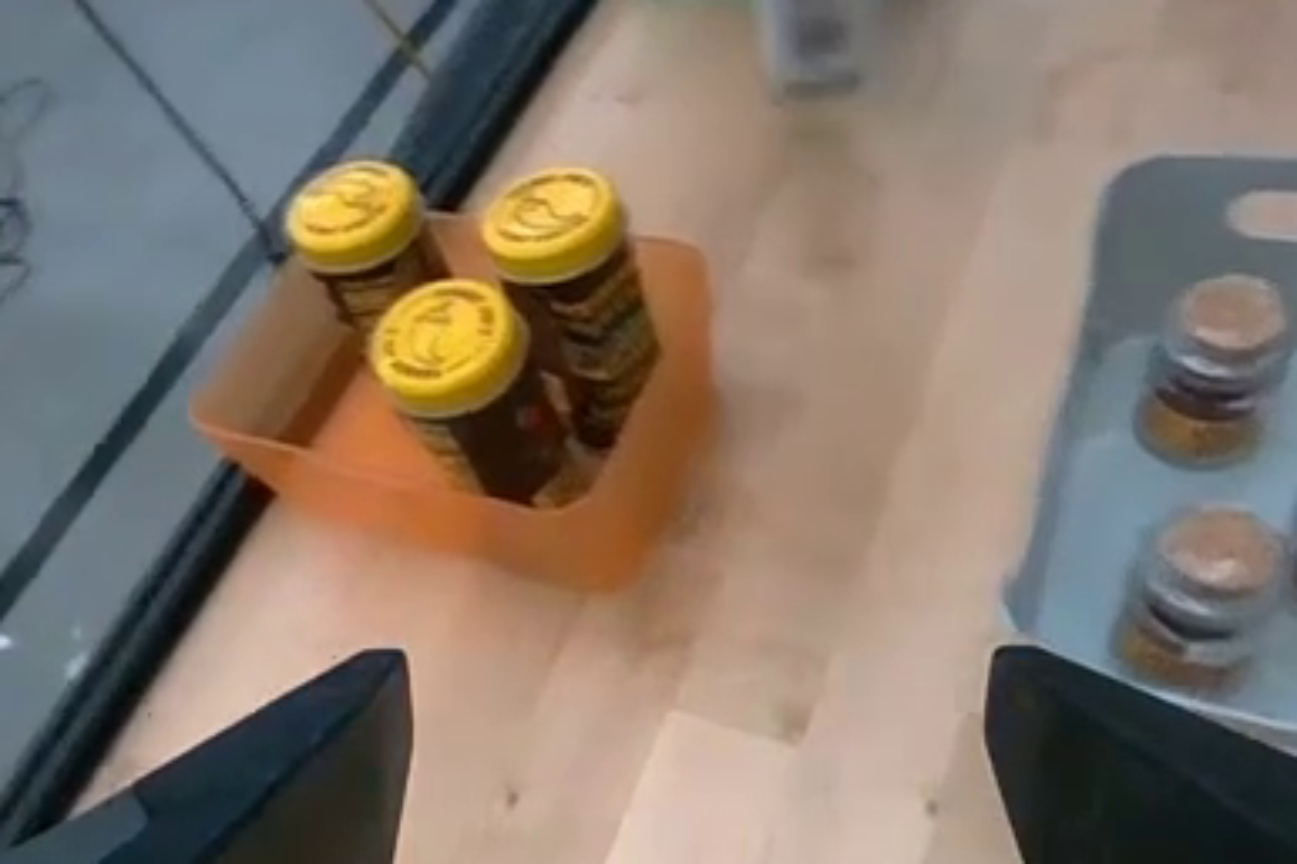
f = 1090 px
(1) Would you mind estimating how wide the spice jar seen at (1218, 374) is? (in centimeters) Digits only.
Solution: 3.6
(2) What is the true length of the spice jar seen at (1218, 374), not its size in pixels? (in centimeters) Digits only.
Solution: 6.4
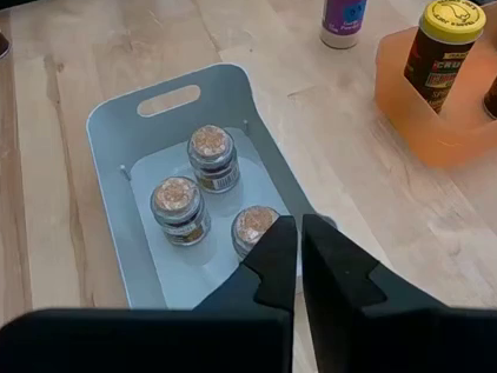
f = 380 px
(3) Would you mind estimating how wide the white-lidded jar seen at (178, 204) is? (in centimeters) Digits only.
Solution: 3.7
